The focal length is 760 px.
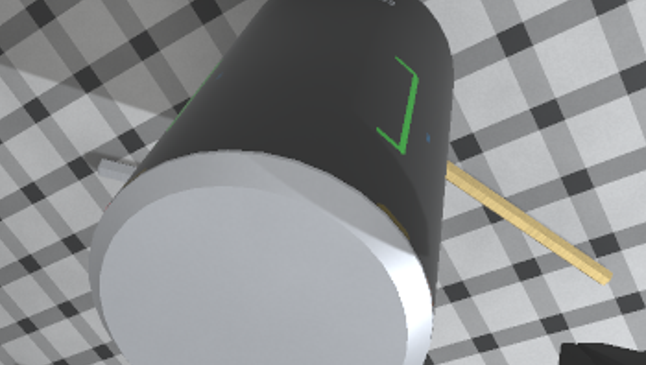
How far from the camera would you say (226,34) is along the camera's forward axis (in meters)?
0.241

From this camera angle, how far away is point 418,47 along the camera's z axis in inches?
7.65

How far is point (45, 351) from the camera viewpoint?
327 millimetres

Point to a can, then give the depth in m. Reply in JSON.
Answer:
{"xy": [290, 214], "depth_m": 0.124}

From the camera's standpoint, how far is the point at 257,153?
0.124m

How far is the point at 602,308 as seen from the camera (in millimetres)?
267

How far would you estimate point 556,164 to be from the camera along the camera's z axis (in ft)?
0.803

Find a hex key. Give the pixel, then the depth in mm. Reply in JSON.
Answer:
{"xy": [526, 223], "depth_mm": 251}

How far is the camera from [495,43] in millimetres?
230

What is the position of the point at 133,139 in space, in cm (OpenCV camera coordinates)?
(-6.7, -1.5, 26.5)

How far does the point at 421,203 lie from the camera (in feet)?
0.469
